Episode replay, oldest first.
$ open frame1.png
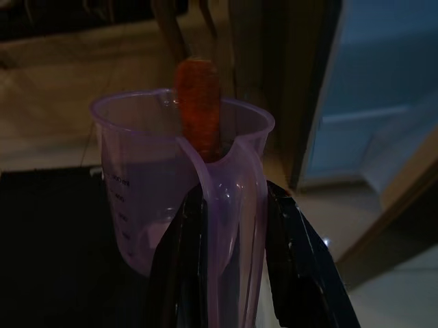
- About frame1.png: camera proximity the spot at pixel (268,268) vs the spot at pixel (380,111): spot at pixel (268,268)
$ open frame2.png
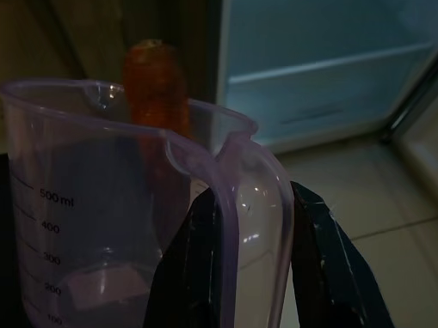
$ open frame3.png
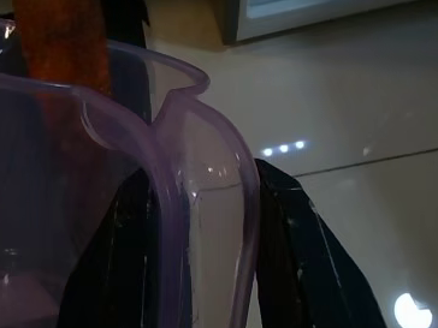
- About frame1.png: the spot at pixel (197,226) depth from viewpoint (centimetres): 7.7
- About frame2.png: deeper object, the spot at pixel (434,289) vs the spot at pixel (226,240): spot at pixel (434,289)
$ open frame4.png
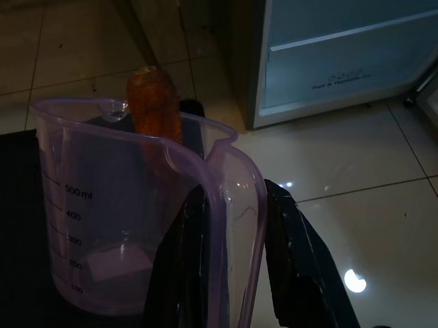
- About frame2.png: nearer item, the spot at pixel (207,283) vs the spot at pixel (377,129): spot at pixel (207,283)
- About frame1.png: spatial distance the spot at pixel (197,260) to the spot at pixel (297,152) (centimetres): 68.1
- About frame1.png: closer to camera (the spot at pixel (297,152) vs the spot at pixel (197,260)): spot at pixel (197,260)
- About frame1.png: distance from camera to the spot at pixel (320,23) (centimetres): 45.6
